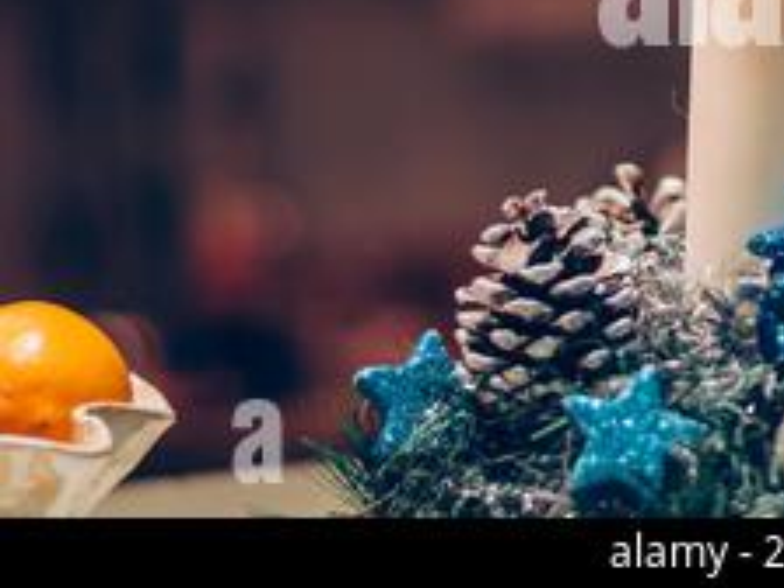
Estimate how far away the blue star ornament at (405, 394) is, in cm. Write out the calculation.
Edges: (433, 329), (378, 458)
Actual size ≈ 4.4 cm
Size in pixels = √((433 - 378)² + (458 - 329)²) = 140 px
Focal length ≈ 4600 px
Distance = focal length × actual size / size in pixels = 4600 × 4.4 / 140 = 144.6 cm
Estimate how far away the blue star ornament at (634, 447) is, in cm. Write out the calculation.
Edges: (643, 366), (643, 513)
Actual size ≈ 4.3 cm
Size in pixels = 513 - 366 = 147 px
Distance = focal length × actual size / size in pixels = 4600 × 4.3 / 147 = 134.6 cm
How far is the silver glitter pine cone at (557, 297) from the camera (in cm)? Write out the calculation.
Edges: (536, 190), (536, 404)
Actual size ≈ 6.6 cm
Size in pixels = 404 - 190 = 214 px
Distance = focal length × actual size / size in pixels = 4600 × 6.6 / 214 = 141.9 cm
